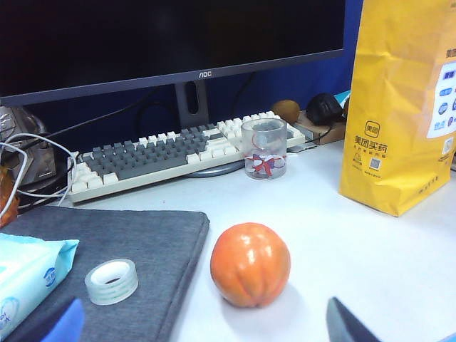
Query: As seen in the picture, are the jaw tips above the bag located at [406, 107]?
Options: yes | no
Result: no
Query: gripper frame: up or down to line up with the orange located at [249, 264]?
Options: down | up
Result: down
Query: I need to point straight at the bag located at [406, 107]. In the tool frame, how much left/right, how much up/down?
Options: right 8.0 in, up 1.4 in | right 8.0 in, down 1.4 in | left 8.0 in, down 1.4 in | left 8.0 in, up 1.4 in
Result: right 8.0 in, down 1.4 in
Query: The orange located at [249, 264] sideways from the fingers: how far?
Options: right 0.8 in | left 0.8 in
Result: right 0.8 in
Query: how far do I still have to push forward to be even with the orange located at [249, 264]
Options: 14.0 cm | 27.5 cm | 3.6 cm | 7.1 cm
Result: 14.0 cm
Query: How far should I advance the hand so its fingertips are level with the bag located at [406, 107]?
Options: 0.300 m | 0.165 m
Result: 0.300 m
